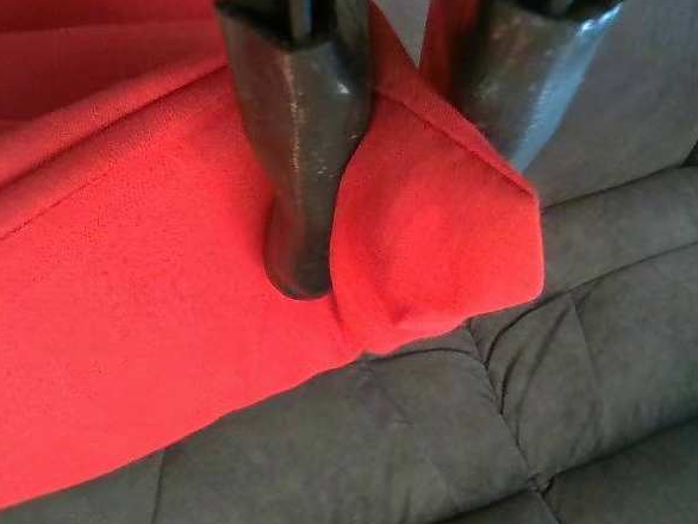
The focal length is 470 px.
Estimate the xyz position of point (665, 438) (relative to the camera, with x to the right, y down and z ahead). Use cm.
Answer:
(37.3, 20.9, 55.1)

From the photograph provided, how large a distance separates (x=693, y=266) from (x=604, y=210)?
13.4cm

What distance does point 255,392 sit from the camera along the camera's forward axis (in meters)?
0.135

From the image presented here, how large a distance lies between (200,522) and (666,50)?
0.720 meters

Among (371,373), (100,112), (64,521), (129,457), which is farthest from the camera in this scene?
(371,373)

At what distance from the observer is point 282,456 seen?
493 mm

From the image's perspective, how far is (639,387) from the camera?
0.574m

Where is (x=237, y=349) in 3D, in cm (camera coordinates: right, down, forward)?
(-2.9, 2.3, 12.2)

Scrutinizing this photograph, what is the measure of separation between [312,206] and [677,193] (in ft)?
2.603

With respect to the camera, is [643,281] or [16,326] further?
[643,281]

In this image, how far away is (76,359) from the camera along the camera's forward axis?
0.105 meters

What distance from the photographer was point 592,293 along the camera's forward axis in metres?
0.622

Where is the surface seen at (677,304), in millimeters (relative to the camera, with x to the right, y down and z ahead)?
(425, 55, 608)

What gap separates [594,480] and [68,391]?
588 millimetres

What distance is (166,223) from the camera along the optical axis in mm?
92

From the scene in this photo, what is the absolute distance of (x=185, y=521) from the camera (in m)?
0.452

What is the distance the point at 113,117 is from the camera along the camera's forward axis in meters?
0.077

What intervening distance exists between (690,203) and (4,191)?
817mm

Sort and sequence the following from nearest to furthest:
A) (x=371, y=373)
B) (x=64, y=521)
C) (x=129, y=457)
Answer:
(x=129, y=457) < (x=64, y=521) < (x=371, y=373)

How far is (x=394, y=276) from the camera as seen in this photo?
6.5 cm

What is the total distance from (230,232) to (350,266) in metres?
0.037

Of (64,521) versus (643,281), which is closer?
(64,521)
